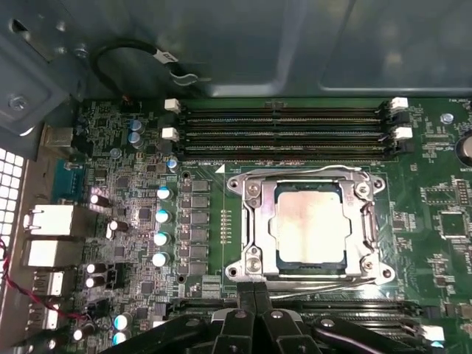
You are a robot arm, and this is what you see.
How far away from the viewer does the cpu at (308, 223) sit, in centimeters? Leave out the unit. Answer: 17.8
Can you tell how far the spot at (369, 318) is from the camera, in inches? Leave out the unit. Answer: 6.6
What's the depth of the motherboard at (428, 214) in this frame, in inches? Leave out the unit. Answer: 7.3
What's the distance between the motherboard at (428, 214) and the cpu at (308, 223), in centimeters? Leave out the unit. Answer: 7.9
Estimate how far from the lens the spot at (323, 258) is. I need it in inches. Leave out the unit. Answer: 6.8
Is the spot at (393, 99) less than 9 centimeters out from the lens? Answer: No
